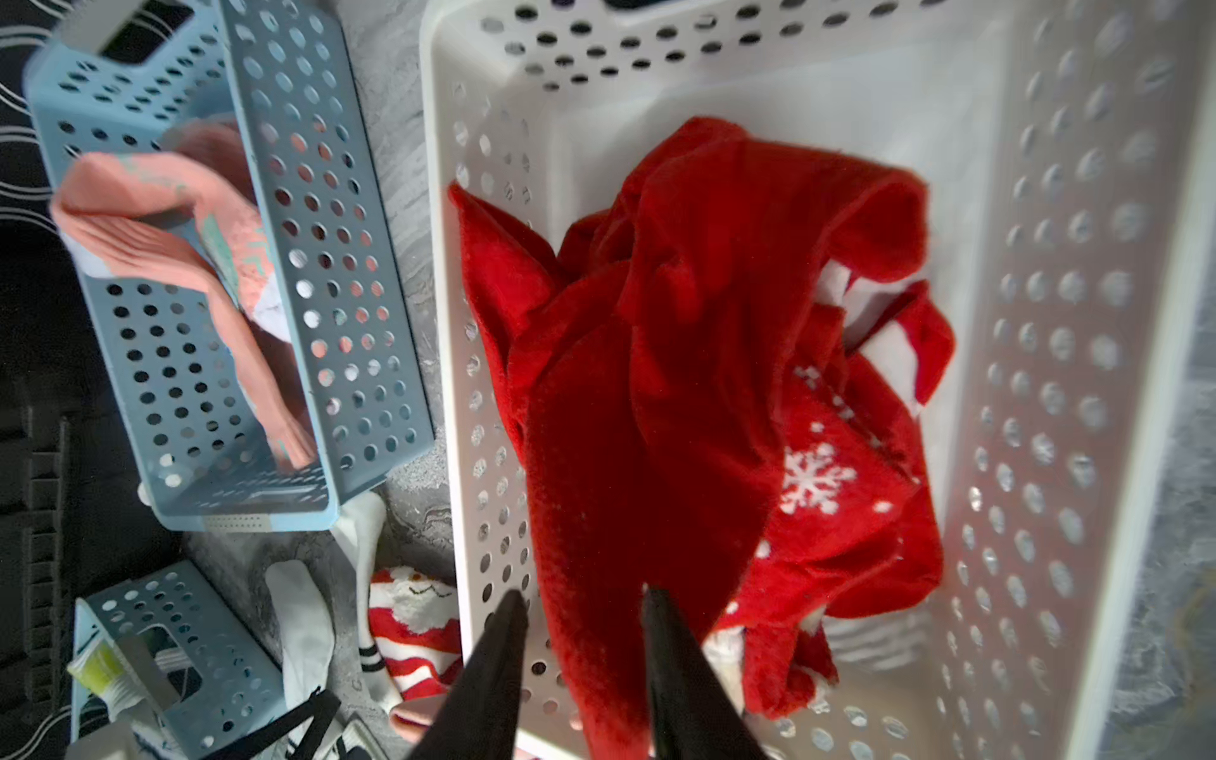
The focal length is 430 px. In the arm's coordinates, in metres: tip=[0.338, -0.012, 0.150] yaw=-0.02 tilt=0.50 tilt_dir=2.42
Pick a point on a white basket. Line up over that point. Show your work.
White basket: at (1084, 330)
Going straight down, the gripper lands at: (694, 439)
Offset right in the picture ≈ 0.111 m
Offset up in the picture ≈ 0.058 m
Picture right, in the arm's axes = (cos(yaw), sin(yaw)) = (cos(-0.02), sin(-0.02)) = (1.000, -0.020)
Picture up, in the arm's axes = (-sin(yaw), cos(yaw)) = (0.020, 1.000)
Move = offset right × picture right + offset up × picture up = 0.111 × (1.000, -0.020) + 0.058 × (0.020, 1.000) = (0.112, 0.056) m
New position = tip + move = (0.338, -0.012) + (0.112, 0.056) = (0.450, 0.044) m
Distance to move = √(0.112² + 0.056²) = 0.125 m
Already lined up (within 0.02 m)? 0.125 ≥ 0.02, so no
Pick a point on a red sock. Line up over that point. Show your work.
Red sock: at (657, 394)
Going straight down, the gripper lands at: (694, 439)
Offset right in the picture ≈ 0.002 m
Offset up in the picture ≈ 0.039 m
Picture right, in the arm's axes = (cos(yaw), sin(yaw)) = (cos(-0.02), sin(-0.02)) = (1.000, -0.020)
Picture up, in the arm's axes = (-sin(yaw), cos(yaw)) = (0.020, 1.000)
Move = offset right × picture right + offset up × picture up = 0.002 × (1.000, -0.020) + 0.039 × (0.020, 1.000) = (0.003, 0.039) m
New position = tip + move = (0.338, -0.012) + (0.003, 0.039) = (0.341, 0.027) m
Distance to move = √(0.003² + 0.039²) = 0.039 m
Already lined up (within 0.02 m)? 0.039 ≥ 0.02, so no
